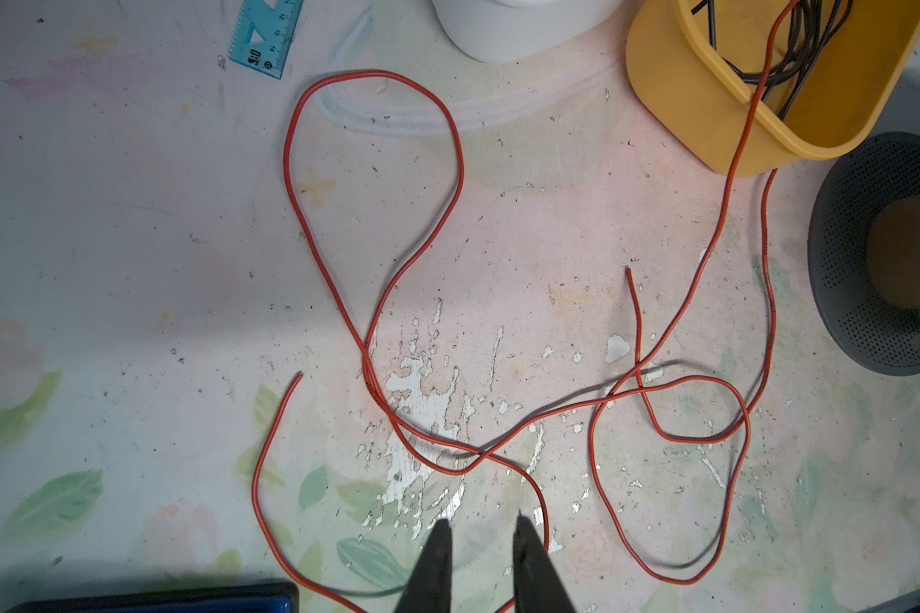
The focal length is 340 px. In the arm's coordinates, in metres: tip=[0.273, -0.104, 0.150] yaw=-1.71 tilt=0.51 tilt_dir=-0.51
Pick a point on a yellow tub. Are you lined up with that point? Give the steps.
Yellow tub: pixel (686, 85)
Where the gripper would land: (434, 416)
Gap right in the image: about 0.152 m
Gap up in the image: about 0.195 m
Image right, in the arm's axes = (cos(yaw), sin(yaw)) = (cos(-1.71), sin(-1.71)) = (-0.139, -0.990)
Image up, in the arm's axes = (-sin(yaw), cos(yaw)) = (0.990, -0.139)
Move = gap right * image right + gap up * image up = 0.152 * (-0.139, -0.990) + 0.195 * (0.990, -0.139) = (0.172, -0.178) m
New position = tip + move = (0.273, -0.104) + (0.172, -0.178) = (0.445, -0.282) m
Length of the move = sqrt(0.172^2 + (-0.178)^2) = 0.248 m
Lined up (within 0.02 m)? 0.248 >= 0.02, so no
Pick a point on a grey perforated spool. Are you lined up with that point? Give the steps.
Grey perforated spool: pixel (881, 333)
Where the gripper would land: (434, 416)
Gap right in the image: about 0.387 m
Gap up in the image: about 0.052 m
Image right, in the arm's axes = (cos(yaw), sin(yaw)) = (cos(-1.71), sin(-1.71)) = (-0.139, -0.990)
Image up, in the arm's axes = (-sin(yaw), cos(yaw)) = (0.990, -0.139)
Move = gap right * image right + gap up * image up = 0.387 * (-0.139, -0.990) + 0.052 * (0.990, -0.139) = (-0.002, -0.390) m
New position = tip + move = (0.273, -0.104) + (-0.002, -0.390) = (0.271, -0.494) m
Length of the move = sqrt((-0.002)^2 + (-0.390)^2) = 0.390 m
Lined up (within 0.02 m)? 0.390 >= 0.02, so no
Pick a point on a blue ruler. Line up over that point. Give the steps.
Blue ruler: pixel (265, 25)
Where the gripper would land: (434, 416)
Gap right in the image: about -0.102 m
Gap up in the image: about 0.231 m
Image right, in the arm's axes = (cos(yaw), sin(yaw)) = (cos(-1.71), sin(-1.71)) = (-0.139, -0.990)
Image up, in the arm's axes = (-sin(yaw), cos(yaw)) = (0.990, -0.139)
Move = gap right * image right + gap up * image up = -0.102 * (-0.139, -0.990) + 0.231 * (0.990, -0.139) = (0.243, 0.069) m
New position = tip + move = (0.273, -0.104) + (0.243, 0.069) = (0.516, -0.035) m
Length of the move = sqrt(0.243^2 + 0.069^2) = 0.253 m
Lined up to begin with (within 0.02 m)? 0.253 >= 0.02, so no
